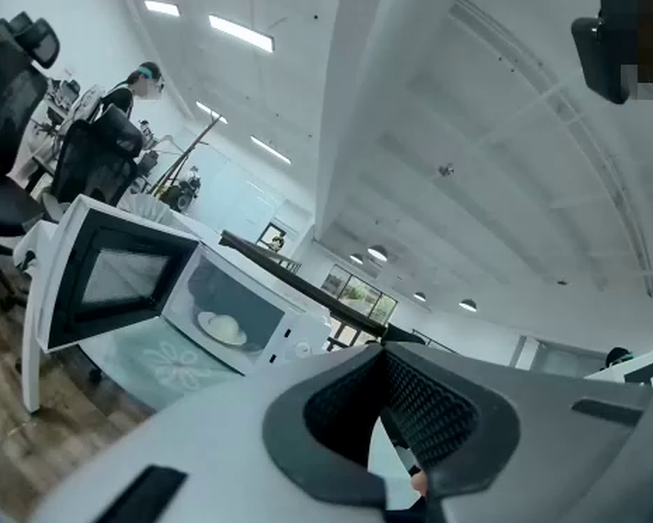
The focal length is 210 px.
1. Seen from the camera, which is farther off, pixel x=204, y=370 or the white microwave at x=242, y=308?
the white microwave at x=242, y=308
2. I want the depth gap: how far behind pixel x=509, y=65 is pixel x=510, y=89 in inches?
8.1 inches
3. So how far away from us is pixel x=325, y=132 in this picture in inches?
69.3 inches
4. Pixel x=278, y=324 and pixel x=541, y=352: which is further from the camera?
pixel x=541, y=352
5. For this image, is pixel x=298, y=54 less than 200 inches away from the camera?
yes
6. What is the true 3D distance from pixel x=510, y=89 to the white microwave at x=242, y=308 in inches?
114.1 inches
